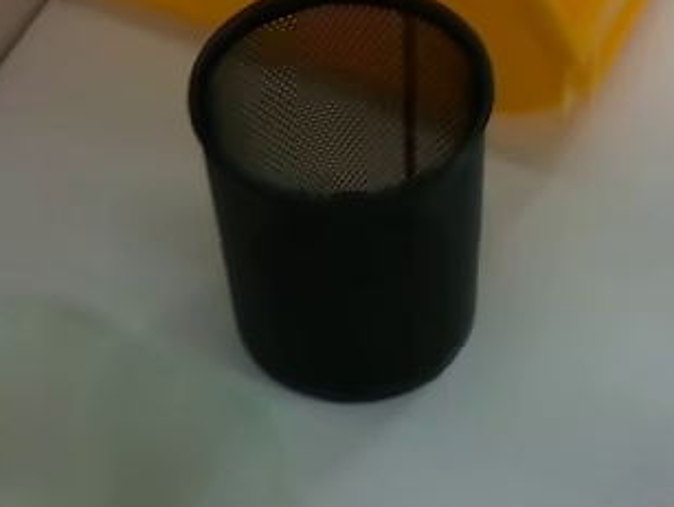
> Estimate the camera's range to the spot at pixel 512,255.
About 0.451 m.
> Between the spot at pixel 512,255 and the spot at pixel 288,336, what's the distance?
About 0.093 m.
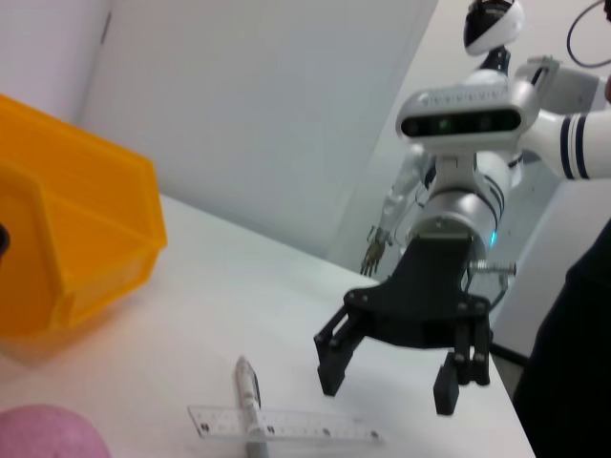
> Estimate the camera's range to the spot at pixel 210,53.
About 0.788 m.
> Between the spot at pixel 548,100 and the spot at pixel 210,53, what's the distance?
About 1.428 m.
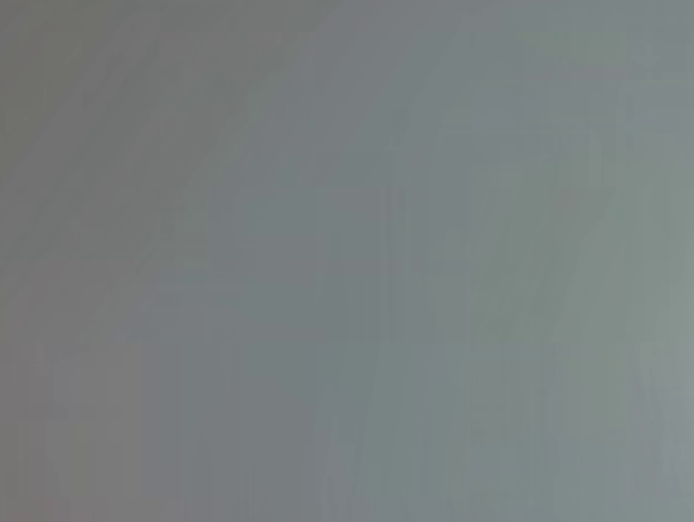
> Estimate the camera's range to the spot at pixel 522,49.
About 0.394 m.
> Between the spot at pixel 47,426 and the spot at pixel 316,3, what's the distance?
About 0.120 m.
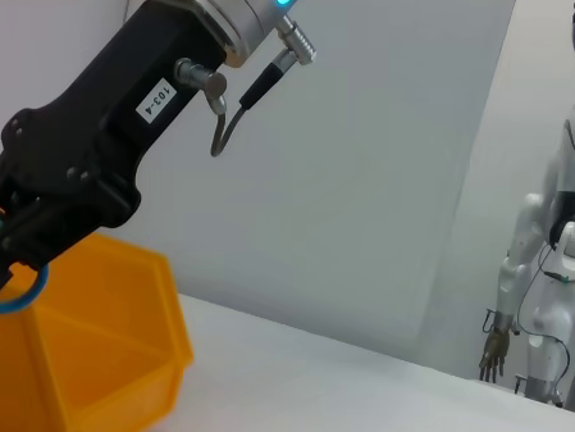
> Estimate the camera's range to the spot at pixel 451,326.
About 2.617 m.
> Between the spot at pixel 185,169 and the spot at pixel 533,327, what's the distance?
About 1.252 m.
